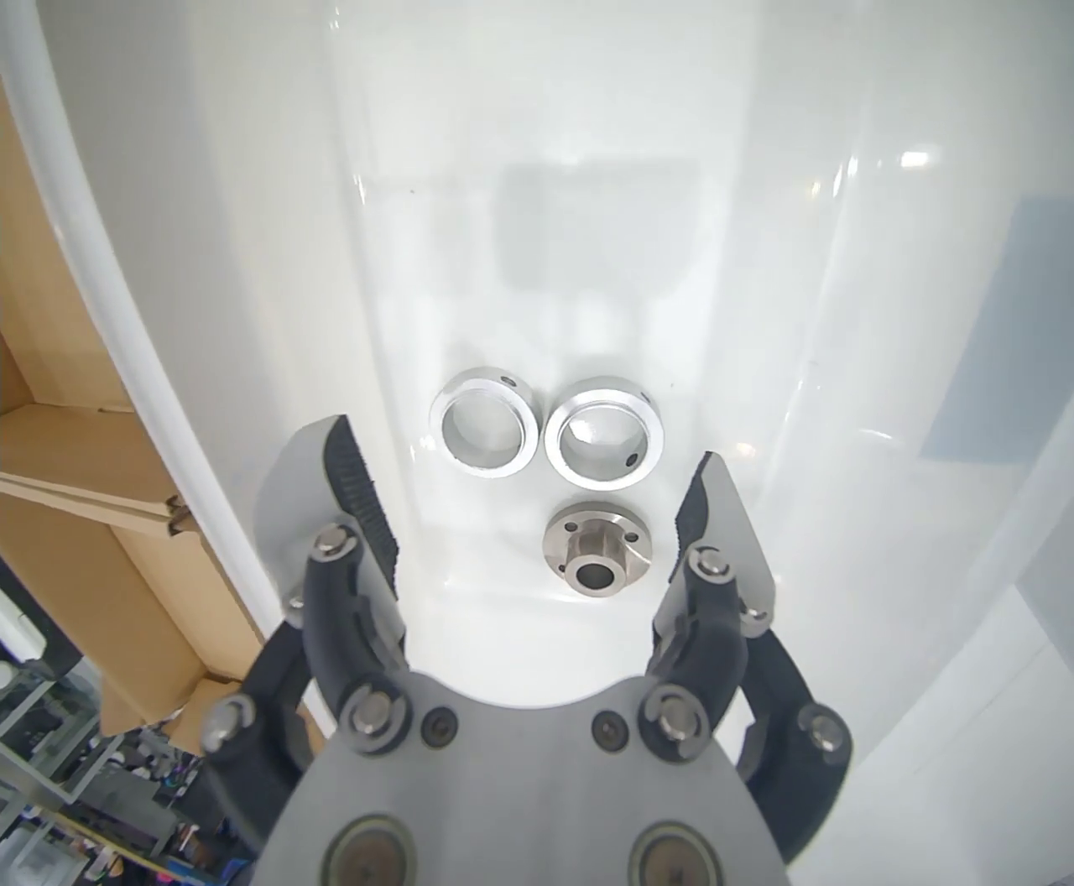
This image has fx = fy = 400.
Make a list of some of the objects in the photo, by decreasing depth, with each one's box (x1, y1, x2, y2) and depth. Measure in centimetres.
1. silver metal ring: [430, 367, 541, 478]; 18.6 cm
2. silver metal ring: [545, 377, 664, 491]; 18.0 cm

